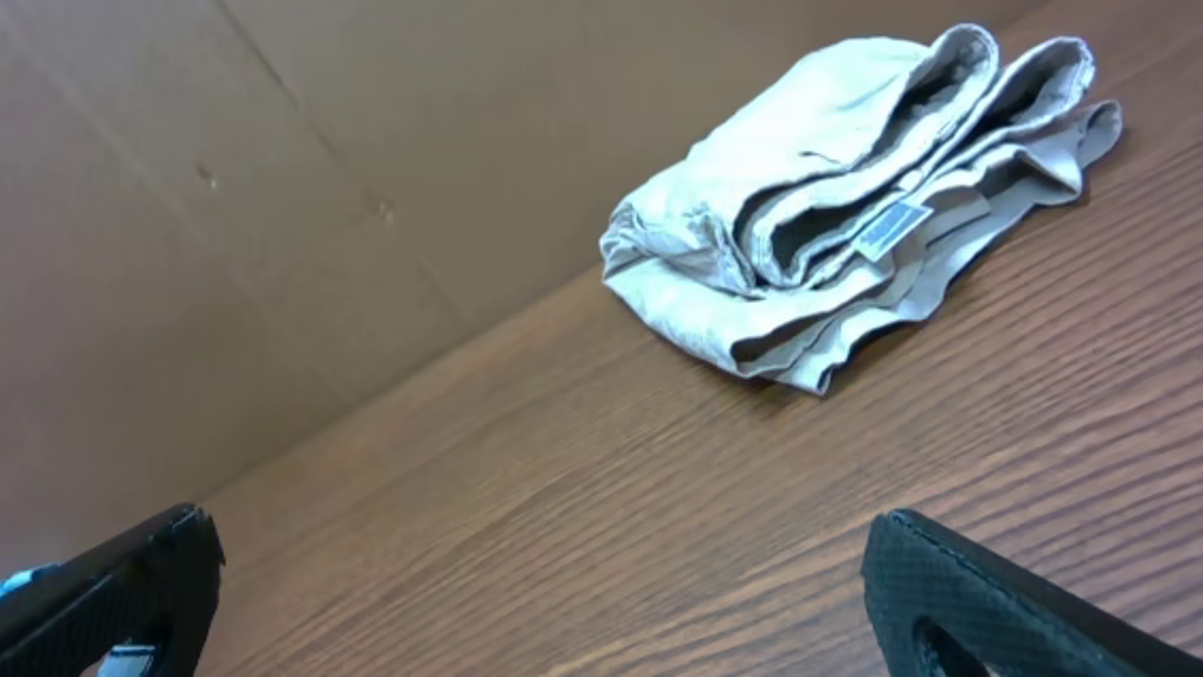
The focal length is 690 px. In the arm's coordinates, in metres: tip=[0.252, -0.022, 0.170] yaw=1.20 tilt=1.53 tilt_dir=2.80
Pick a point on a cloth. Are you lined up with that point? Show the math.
Cloth: pixel (790, 243)
Spot straight below the gripper: below the picture
Offset right in the picture ≈ 0.077 m
Offset up in the picture ≈ 0.280 m
Picture right, in the arm's axes = (cos(yaw), sin(yaw)) = (cos(1.20), sin(1.20)) = (0.362, 0.932)
Picture up, in the arm's axes = (-sin(yaw), cos(yaw)) = (-0.932, 0.362)
Move = offset right * picture right + offset up * picture up = 0.077 * (0.362, 0.932) + 0.280 * (-0.932, 0.362) = (-0.233, 0.173) m
New position = tip + move = (0.252, -0.022) + (-0.233, 0.173) = (0.019, 0.151) m
Distance to move = sqrt((-0.233)^2 + 0.173^2) = 0.290 m
Lined up (within 0.02 m)? 0.290 >= 0.02, so no
